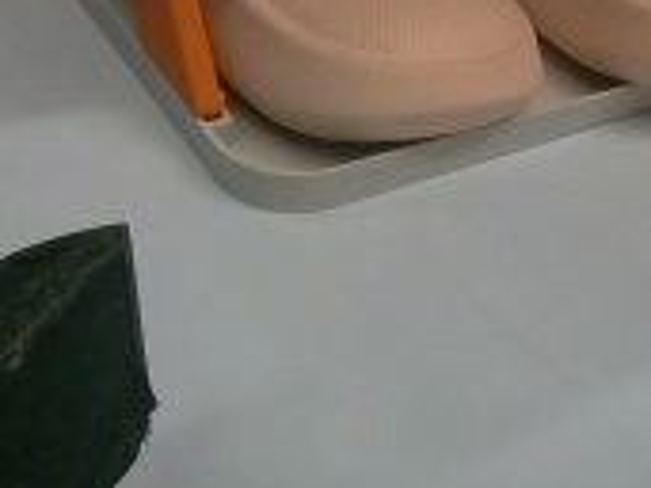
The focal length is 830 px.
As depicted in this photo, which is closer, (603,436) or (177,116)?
(603,436)

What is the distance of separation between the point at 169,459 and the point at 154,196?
0.245 feet

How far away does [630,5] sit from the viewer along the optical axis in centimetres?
23.5

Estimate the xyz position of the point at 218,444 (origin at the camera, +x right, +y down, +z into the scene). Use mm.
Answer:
(-19, 37, 160)

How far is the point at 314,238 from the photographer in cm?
20.3

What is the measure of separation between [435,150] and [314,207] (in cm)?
3.7

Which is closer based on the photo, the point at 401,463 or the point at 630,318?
the point at 401,463

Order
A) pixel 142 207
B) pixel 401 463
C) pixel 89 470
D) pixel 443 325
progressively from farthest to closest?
1. pixel 142 207
2. pixel 443 325
3. pixel 401 463
4. pixel 89 470

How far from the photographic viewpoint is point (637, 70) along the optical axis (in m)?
0.240

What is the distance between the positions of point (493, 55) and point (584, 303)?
2.71 inches

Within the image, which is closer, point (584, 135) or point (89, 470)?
point (89, 470)

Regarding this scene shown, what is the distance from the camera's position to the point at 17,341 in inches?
2.92

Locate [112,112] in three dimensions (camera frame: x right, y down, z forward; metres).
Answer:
(-0.056, -0.035, 0.235)

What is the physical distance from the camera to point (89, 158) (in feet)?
0.723

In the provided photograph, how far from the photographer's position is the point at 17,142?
0.730 feet

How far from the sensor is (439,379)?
0.566 feet

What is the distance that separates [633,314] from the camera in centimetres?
19.0

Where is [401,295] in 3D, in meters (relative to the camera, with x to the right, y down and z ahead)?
(0.018, 0.012, 0.190)

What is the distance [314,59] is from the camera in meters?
0.203

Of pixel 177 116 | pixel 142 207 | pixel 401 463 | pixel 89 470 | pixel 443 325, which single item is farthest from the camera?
pixel 177 116

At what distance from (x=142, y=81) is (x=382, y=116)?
0.257 ft
